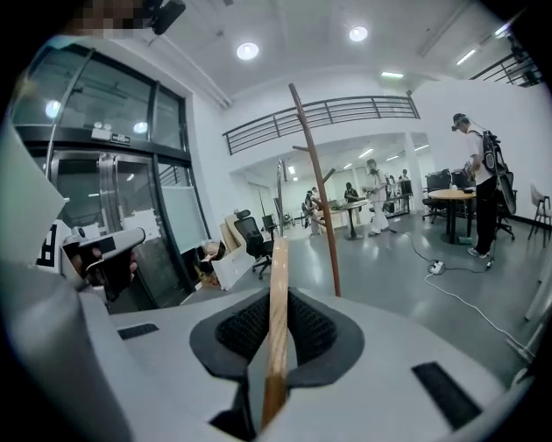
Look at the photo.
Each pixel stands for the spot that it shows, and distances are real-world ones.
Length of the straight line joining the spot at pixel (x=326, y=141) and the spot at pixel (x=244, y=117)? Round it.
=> ~9 ft
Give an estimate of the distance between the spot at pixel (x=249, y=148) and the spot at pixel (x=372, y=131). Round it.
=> ~12 ft
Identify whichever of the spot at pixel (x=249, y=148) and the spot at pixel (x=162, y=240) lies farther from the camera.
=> The spot at pixel (x=249, y=148)
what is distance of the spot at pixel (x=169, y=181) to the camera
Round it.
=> ~8 ft
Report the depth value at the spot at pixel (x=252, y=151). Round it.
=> ~12 ft
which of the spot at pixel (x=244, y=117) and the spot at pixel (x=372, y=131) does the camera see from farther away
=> The spot at pixel (x=244, y=117)
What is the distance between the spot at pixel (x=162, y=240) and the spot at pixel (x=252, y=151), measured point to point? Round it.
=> ~11 ft
